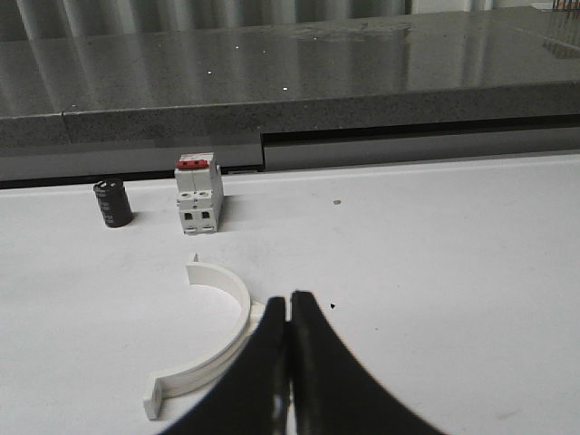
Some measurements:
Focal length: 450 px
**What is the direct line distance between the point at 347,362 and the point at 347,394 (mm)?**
11 millimeters

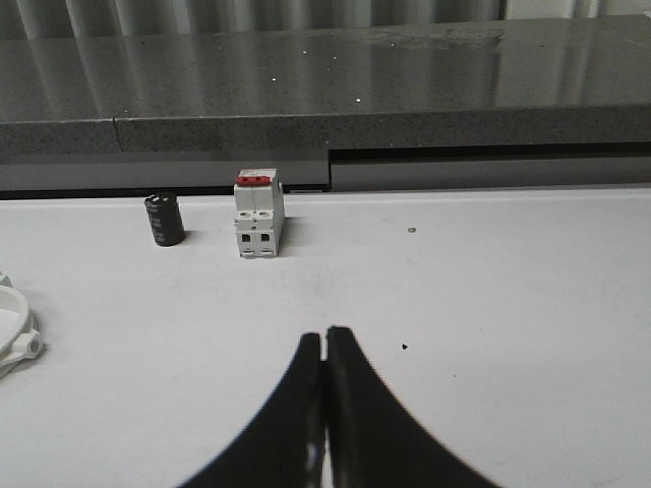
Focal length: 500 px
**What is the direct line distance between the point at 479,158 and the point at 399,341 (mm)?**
296 millimeters

